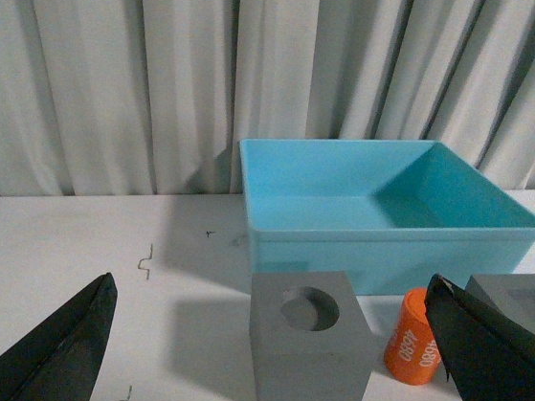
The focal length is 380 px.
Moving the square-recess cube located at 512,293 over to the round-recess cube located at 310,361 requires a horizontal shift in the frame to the left.
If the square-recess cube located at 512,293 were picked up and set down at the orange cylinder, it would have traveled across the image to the left.
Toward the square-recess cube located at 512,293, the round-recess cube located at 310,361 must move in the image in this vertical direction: up.
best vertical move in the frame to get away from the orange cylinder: up
